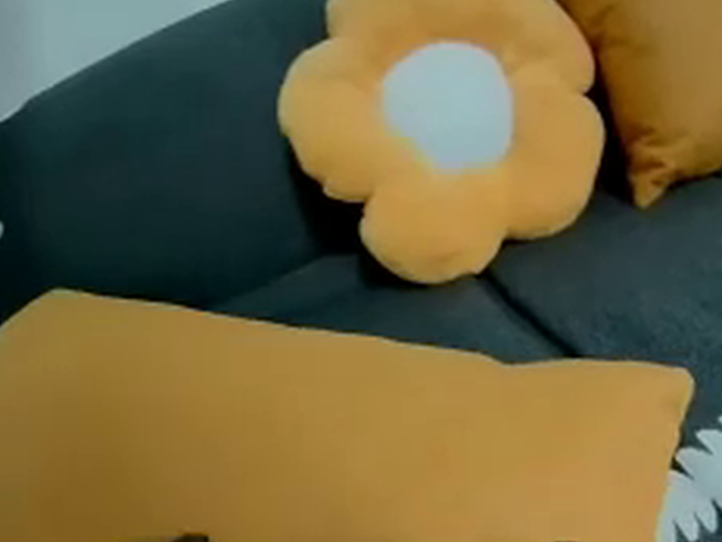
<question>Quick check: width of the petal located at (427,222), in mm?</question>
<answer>121</answer>
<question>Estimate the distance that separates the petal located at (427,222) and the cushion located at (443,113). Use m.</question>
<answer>0.096</answer>
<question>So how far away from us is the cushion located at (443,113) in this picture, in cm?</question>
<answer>38.1</answer>
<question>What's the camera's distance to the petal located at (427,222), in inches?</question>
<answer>15.2</answer>
